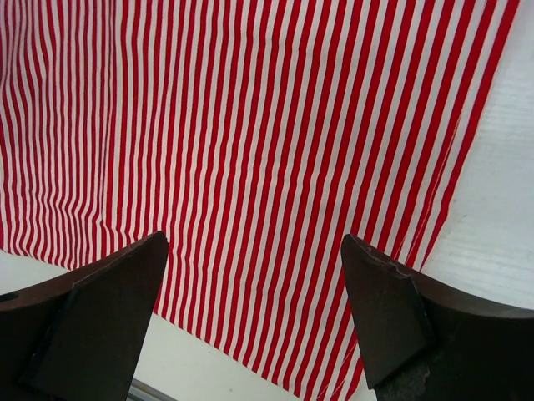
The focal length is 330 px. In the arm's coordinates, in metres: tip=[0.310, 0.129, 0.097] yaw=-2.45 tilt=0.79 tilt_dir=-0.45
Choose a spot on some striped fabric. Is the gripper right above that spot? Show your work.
Striped fabric: pixel (256, 129)
Spot straight below the gripper: (303, 211)
Error right in the picture ~ -0.033 m
Error up in the picture ~ 0.054 m
Picture right, in the arm's axes = (cos(yaw), sin(yaw)) = (cos(-2.45), sin(-2.45)) = (-0.770, -0.638)
Picture up, in the arm's axes = (-sin(yaw), cos(yaw)) = (0.638, -0.770)
Move = error right * picture right + error up * picture up = -0.033 * (-0.770, -0.638) + 0.054 * (0.638, -0.770) = (0.060, -0.021) m
Target = tip + move = (0.310, 0.129) + (0.060, -0.021) = (0.370, 0.108) m
Distance to move = sqrt(0.060**2 + (-0.021)**2) = 0.064 m
Lined up (within 0.02 m)? 0.064 >= 0.02, so no
